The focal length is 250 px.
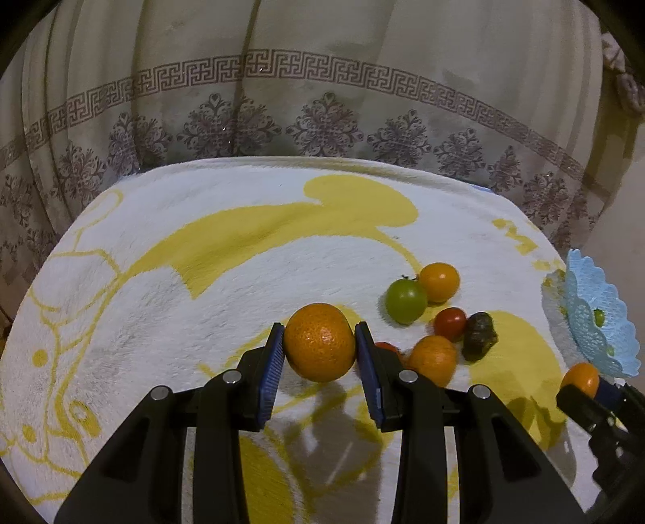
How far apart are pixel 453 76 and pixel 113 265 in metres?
0.593

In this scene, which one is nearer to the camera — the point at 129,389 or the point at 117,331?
the point at 129,389

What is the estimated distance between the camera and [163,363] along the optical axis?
0.435 ft

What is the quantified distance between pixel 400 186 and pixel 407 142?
135 millimetres

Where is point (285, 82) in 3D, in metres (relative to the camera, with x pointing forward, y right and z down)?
(0.311, -0.053, -0.289)

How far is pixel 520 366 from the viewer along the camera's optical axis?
0.521ft

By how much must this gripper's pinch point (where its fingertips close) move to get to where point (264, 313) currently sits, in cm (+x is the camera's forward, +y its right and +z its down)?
(4.8, -4.1, 0.1)

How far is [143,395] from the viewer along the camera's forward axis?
0.114m

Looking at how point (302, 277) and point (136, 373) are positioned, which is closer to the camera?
point (136, 373)

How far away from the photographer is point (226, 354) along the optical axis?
14.9 cm

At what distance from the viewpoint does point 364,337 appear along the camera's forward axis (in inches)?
4.15

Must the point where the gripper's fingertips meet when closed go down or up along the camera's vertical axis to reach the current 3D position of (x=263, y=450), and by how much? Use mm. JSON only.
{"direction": "down", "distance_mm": 71}

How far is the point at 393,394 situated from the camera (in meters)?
0.070

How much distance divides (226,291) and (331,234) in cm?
11.8

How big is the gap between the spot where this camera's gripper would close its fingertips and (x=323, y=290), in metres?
0.073

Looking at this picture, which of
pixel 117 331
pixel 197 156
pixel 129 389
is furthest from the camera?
pixel 197 156

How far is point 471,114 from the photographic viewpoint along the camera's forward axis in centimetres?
37.1

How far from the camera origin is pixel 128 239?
0.662 feet

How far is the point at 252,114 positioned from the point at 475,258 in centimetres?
39.2

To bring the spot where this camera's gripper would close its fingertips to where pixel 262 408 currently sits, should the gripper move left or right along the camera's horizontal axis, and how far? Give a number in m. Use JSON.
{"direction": "left", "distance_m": 0.018}

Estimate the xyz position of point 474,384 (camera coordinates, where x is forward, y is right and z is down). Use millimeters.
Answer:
(151, 122, 94)

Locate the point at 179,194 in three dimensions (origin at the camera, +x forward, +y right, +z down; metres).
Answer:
(0.264, -0.173, -0.088)

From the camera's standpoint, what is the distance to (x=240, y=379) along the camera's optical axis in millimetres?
76

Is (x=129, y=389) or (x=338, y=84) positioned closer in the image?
(x=129, y=389)

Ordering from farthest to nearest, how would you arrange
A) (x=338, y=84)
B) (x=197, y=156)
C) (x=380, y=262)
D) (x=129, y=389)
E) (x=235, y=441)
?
1. (x=197, y=156)
2. (x=338, y=84)
3. (x=380, y=262)
4. (x=129, y=389)
5. (x=235, y=441)

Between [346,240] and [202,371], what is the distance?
0.178 m

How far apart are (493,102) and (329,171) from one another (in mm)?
407
